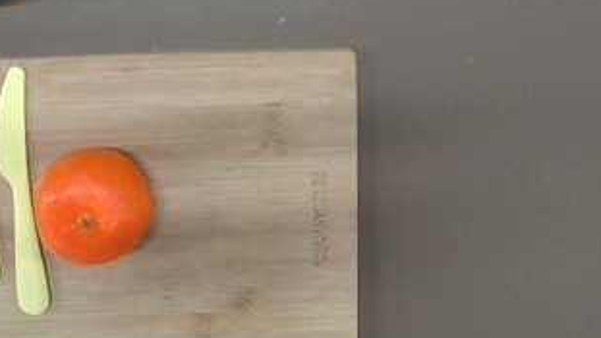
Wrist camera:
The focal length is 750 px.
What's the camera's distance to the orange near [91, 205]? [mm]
458mm
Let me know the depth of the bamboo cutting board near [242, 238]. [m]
0.524m
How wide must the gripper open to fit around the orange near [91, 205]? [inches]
2.9in
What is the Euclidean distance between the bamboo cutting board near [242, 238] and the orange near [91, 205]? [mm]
118mm
